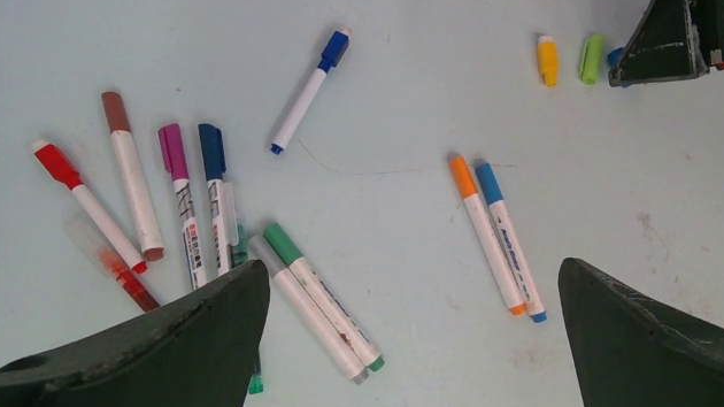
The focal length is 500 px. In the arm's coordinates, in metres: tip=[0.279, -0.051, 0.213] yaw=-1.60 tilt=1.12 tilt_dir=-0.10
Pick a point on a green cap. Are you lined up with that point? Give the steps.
Green cap: at (274, 235)
Spot straight below the gripper: (377, 302)
Gap right in the image ≈ -0.072 m
Gap up in the image ≈ 0.045 m
Image right, in the arm's axes = (cos(yaw), sin(yaw)) = (cos(-1.60), sin(-1.60)) = (-0.029, -1.000)
Image up, in the arm's axes = (-sin(yaw), cos(yaw)) = (1.000, -0.029)
Move = gap right × image right + gap up × image up = -0.072 × (-0.029, -1.000) + 0.045 × (1.000, -0.029) = (0.047, 0.071) m
New position = tip + move = (0.279, -0.051) + (0.047, 0.071) = (0.326, 0.020) m
Length of the move = √(0.047² + 0.071²) = 0.085 m
Lined up (within 0.02 m)? 0.085 ≥ 0.02, so no
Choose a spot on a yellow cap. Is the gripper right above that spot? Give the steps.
Yellow cap: at (545, 43)
Spot straight below the gripper: (377, 302)
Gap right in the image ≈ 0.131 m
Gap up in the image ≈ 0.205 m
Image right, in the arm's axes = (cos(yaw), sin(yaw)) = (cos(-1.60), sin(-1.60)) = (-0.029, -1.000)
Image up, in the arm's axes = (-sin(yaw), cos(yaw)) = (1.000, -0.029)
Move = gap right × image right + gap up × image up = 0.131 × (-0.029, -1.000) + 0.205 × (1.000, -0.029) = (0.201, -0.137) m
New position = tip + move = (0.279, -0.051) + (0.201, -0.137) = (0.480, -0.188) m
Length of the move = √(0.201² + (-0.137)²) = 0.243 m
Lined up (within 0.02 m)? 0.243 ≥ 0.02, so no
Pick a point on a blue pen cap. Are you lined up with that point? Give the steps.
Blue pen cap: at (209, 135)
Spot straight below the gripper: (377, 302)
Gap right in the image ≈ -0.118 m
Gap up in the image ≈ 0.113 m
Image right, in the arm's axes = (cos(yaw), sin(yaw)) = (cos(-1.60), sin(-1.60)) = (-0.029, -1.000)
Image up, in the arm's axes = (-sin(yaw), cos(yaw)) = (1.000, -0.029)
Move = gap right × image right + gap up × image up = -0.118 × (-0.029, -1.000) + 0.113 × (1.000, -0.029) = (0.116, 0.115) m
New position = tip + move = (0.279, -0.051) + (0.116, 0.115) = (0.395, 0.064) m
Length of the move = √(0.116² + 0.115²) = 0.163 m
Lined up (within 0.02 m)? 0.163 ≥ 0.02, so no
